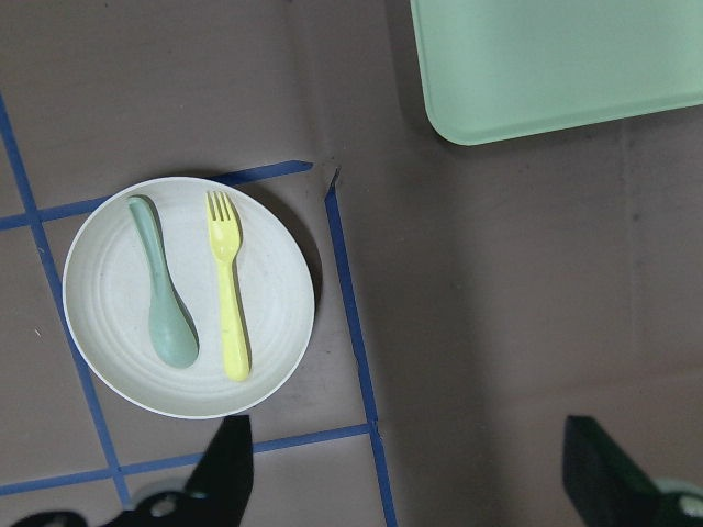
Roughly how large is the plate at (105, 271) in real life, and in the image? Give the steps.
True size ≈ 20.1 cm
Opposite edges: (63, 297), (313, 297)
Apparent size = 313 - 63 = 250 px
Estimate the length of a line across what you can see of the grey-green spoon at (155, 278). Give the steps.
True size ≈ 15.0 cm
Opposite edges: (130, 196), (182, 366)
Apparent size = √((182 - 130)² + (366 - 196)²) = 178 px
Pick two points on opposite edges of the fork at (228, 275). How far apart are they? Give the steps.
True size ≈ 16.0 cm
Opposite edges: (220, 192), (239, 380)
Apparent size = √((239 - 220)² + (380 - 192)²) = 189 px
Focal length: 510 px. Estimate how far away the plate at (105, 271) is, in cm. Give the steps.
Distance from the camera = focal length · true size / apparent size = 510 · 20.1 / 250 = 41.0 cm
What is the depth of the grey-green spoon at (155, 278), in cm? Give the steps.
Distance from the camera = focal length · true size / apparent size = 510 · 15.0 / 178 = 43.0 cm
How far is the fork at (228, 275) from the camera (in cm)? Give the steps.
Distance from the camera = focal length · true size / apparent size = 510 · 16.0 / 189 = 43.2 cm
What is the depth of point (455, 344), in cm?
45.5
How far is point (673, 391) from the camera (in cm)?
47.1
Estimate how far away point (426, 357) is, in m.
0.46
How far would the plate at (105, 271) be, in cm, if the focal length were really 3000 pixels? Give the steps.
Distance from the camera = focal length · true size / apparent size = 3000 · 20.1 / 250 = 241.2 cm
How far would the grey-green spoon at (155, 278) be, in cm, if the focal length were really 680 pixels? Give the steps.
Distance from the camera = focal length · true size / apparent size = 680 · 15.0 / 178 = 57.3 cm
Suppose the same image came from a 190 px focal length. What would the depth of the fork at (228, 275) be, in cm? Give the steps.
Distance from the camera = focal length · true size / apparent size = 190 · 16.0 / 189 = 16.1 cm
